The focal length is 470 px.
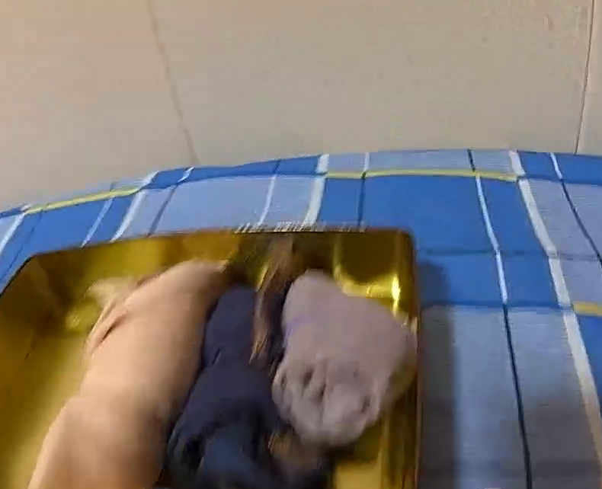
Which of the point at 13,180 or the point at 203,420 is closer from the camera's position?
the point at 203,420

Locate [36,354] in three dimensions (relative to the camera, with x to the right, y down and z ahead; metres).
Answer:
(-0.204, 0.072, 0.312)

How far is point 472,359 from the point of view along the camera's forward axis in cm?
25.3

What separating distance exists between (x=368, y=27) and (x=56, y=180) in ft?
1.31

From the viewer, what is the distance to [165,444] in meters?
0.20

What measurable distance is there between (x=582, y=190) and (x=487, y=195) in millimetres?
99

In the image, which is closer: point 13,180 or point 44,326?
point 44,326

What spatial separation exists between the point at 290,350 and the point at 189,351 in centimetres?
5.4

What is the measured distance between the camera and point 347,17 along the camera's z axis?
1.265 ft

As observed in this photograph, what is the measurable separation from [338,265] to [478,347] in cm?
10.1

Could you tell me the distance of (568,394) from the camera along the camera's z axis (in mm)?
223

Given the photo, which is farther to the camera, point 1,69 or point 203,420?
point 1,69

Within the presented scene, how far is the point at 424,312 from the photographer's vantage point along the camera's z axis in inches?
11.30

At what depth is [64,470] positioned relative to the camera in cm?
17.3

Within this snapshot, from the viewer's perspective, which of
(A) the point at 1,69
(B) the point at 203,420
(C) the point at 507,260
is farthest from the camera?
(A) the point at 1,69

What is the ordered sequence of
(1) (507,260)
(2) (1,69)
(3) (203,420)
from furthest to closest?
(2) (1,69), (1) (507,260), (3) (203,420)

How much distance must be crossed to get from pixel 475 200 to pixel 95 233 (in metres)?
0.36

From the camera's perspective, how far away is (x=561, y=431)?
206 mm

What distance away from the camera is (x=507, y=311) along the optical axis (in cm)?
27.9

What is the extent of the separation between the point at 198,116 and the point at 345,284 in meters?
0.26

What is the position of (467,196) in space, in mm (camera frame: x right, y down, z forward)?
(140, -46, 386)

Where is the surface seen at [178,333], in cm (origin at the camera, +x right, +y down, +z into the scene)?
(-6.4, 4.4, 23.5)

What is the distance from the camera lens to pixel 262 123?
0.46m
